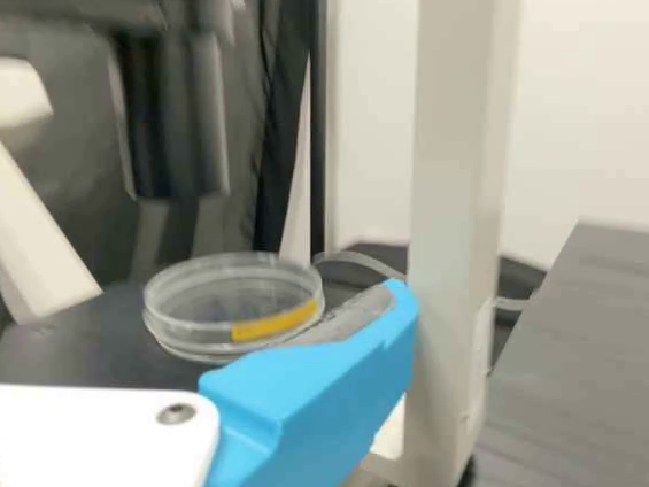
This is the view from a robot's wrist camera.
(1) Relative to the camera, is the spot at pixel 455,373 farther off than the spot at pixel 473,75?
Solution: yep
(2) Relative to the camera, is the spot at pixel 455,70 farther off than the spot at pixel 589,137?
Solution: nope
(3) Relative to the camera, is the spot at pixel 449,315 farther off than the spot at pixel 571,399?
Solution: nope
